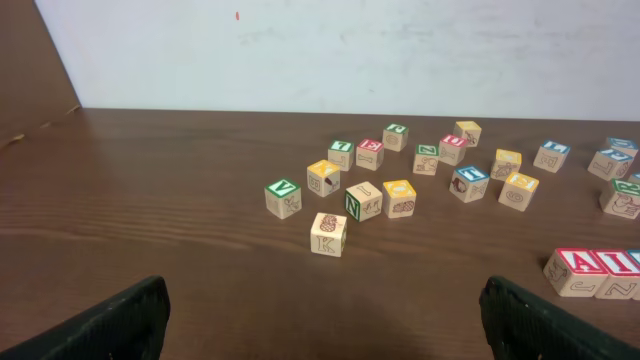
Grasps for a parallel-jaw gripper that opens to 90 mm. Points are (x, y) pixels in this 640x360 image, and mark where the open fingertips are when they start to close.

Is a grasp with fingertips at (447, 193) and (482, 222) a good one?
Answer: No

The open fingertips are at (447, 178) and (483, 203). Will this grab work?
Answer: Yes

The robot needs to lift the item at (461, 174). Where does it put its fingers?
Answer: [[446, 172], [489, 209]]

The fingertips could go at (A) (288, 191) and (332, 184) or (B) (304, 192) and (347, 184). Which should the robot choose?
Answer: B

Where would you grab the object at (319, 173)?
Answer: [[301, 193], [343, 175]]

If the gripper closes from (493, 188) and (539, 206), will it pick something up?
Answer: Yes

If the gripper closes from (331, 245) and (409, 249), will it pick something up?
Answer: No

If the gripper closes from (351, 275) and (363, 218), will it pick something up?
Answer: No

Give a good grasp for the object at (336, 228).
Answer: [[304, 237], [354, 246]]

